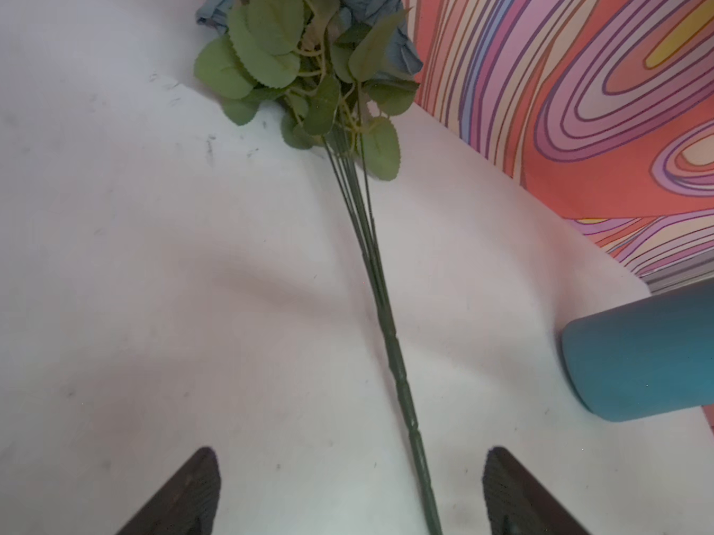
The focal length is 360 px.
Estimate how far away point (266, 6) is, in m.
0.19
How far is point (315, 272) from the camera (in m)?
0.22
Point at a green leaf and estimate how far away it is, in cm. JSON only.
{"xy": [218, 69], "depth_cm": 19.7}
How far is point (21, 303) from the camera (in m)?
0.13
